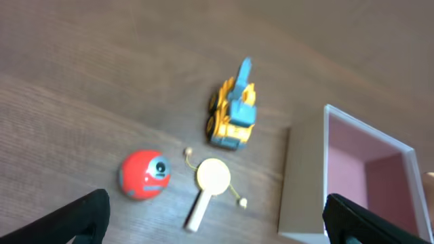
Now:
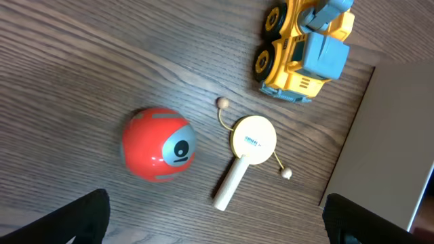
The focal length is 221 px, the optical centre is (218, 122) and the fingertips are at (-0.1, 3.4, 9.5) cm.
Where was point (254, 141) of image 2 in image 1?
[213, 176]
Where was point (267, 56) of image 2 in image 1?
[212, 119]
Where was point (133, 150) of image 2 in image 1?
[128, 173]
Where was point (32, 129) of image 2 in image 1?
[56, 172]
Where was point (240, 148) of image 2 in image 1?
[203, 181]
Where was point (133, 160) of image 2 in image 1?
[129, 180]
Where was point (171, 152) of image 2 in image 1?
[154, 168]
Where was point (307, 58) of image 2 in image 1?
[231, 112]
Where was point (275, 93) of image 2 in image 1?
[221, 140]
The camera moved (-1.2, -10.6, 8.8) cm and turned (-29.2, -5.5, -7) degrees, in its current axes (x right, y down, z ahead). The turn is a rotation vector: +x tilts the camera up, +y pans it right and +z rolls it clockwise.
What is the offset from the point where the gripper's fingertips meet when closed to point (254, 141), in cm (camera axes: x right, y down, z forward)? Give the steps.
Same point in image 1: (213, 176)
Lens distortion: small
Corrected for the turn = (213, 176) rotated by (29.2, 5.5, 7) degrees = (235, 61)
Shift in y = 61 - 141 = -80 px
Pixels from centre = 61 - 122 = -61 px
Depth = (focal length * move down - pixels from centre * move ahead) / shift = (221 * (-10.6) - (-61) * 8.8) / (-80) = (-2342.6 - (-536.8)) / (-80) = -1805.8 / (-80) = 22.6 cm
Right of the camera = (x - centre x) * depth / focal length = (254 - 218) * 22.6 / 221 = 3.7 cm
Down from the camera = (y - centre y) * depth / focal length = (141 - 122) * 22.6 / 221 = 1.9 cm
Offset = (right, down, depth) - fingertips = (3.7, 1.9, 22.6) - (-0.1, 3.4, 9.5) = (3.8, -1.5, 13.1) cm
Between the fingers? no
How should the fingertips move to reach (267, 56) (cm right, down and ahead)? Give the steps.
Same point in image 1: (212, 119)
Lens distortion: small
Corrected for the turn = (212, 119) rotated by (29.2, 5.5, 7) degrees = (243, -5)
Shift in y = -5 - 56 = -61 px
Pixels from centre = -5 - 122 = -127 px
Depth = (focal length * move down - pixels from centre * move ahead) / shift = (221 * (-10.6) - (-127) * 8.8) / (-61) = (-2342.6 - (-1117.6)) / (-61) = -1225 / (-61) = 20.1 cm
Right of the camera = (x - centre x) * depth / focal length = (267 - 218) * 20.1 / 221 = 4.5 cm
Down from the camera = (y - centre y) * depth / focal length = (56 - 122) * 20.1 / 221 = -6.0 cm
Offset = (right, down, depth) - fingertips = (4.5, -6.0, 20.1) - (-0.1, 3.4, 9.5) = (4.6, -9.4, 10.6) cm
Between the fingers? no
